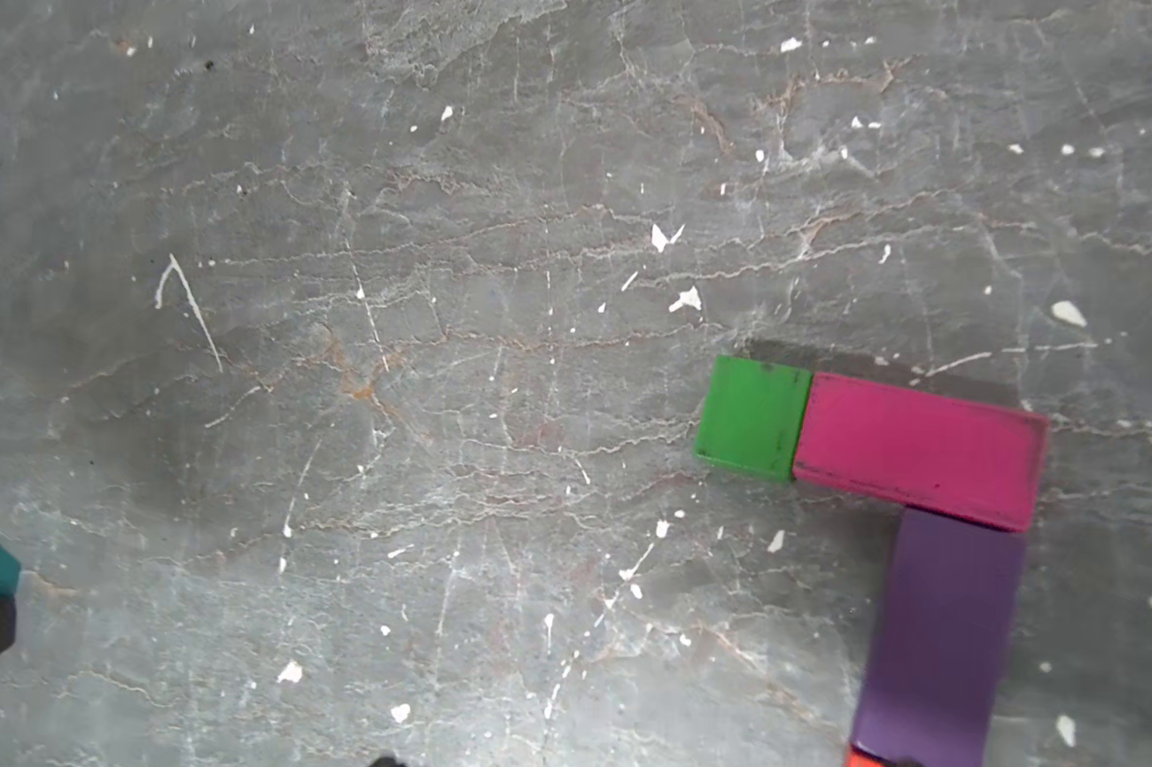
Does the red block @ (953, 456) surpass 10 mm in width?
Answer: yes
